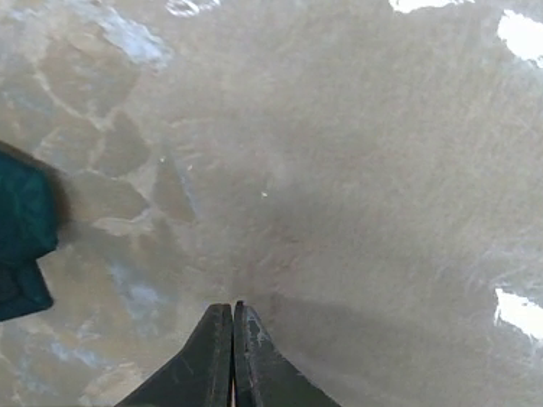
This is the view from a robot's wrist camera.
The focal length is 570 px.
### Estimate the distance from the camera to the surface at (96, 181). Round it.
16 cm

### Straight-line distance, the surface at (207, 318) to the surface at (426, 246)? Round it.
6 cm

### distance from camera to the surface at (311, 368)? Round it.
16 cm

